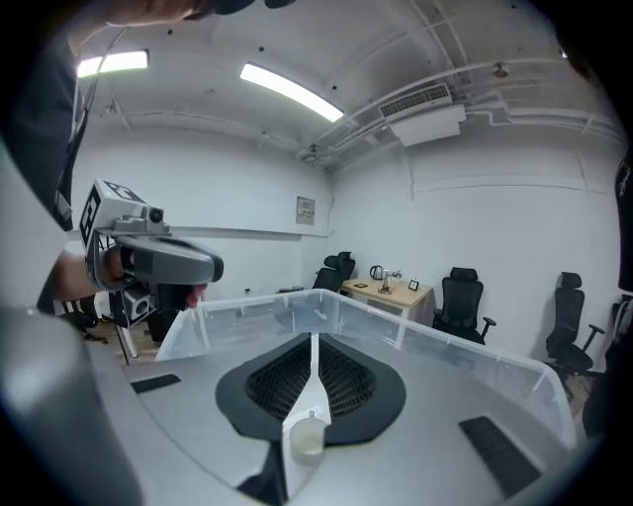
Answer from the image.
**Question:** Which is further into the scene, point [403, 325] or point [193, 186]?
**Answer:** point [193, 186]

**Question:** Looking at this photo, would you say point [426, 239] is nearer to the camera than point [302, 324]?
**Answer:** No.

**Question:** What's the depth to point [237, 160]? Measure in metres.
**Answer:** 2.00

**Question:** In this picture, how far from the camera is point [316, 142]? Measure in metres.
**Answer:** 2.16

